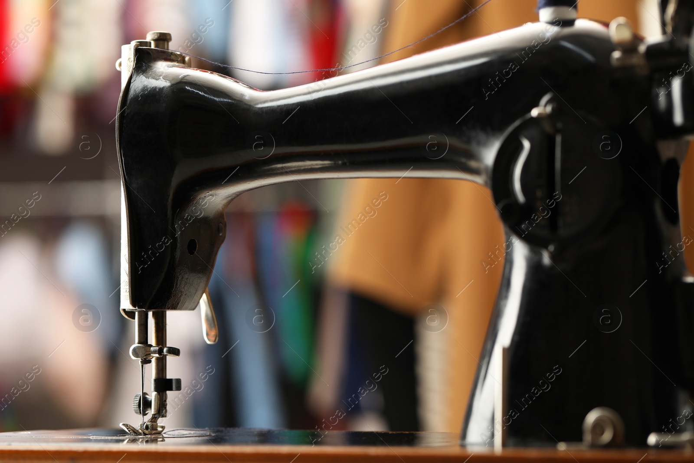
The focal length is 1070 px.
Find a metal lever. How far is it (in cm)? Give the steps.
Location: (208, 319)
Edge pixels: (205, 288), (212, 343)
Span in the image = √((212 - 205)² + (343 - 288)²) = 55 px
Real span ≈ 3.0 cm
Distance from the camera = focal length × real span / span in the image = 1070 × 3.0 / 55 = 58.4 cm
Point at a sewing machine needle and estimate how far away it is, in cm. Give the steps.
Location: (142, 392)
Edge pixels: (142, 363), (143, 424)
Span in the image = √((143 - 142)² + (424 - 363)²) = 61 px
Real span ≈ 3.0 cm
Distance from the camera = focal length × real span / span in the image = 1070 × 3.0 / 61 = 52.6 cm
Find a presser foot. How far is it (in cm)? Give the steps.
Location: (144, 429)
Edge pixels: (121, 427), (164, 428)
Span in the image = √((164 - 121)² + (428 - 427)²) = 43 px
Real span ≈ 2.1 cm
Distance from the camera = focal length × real span / span in the image = 1070 × 2.1 / 43 = 52.3 cm
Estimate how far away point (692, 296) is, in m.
0.462
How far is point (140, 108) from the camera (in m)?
0.534
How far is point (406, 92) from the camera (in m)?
0.489
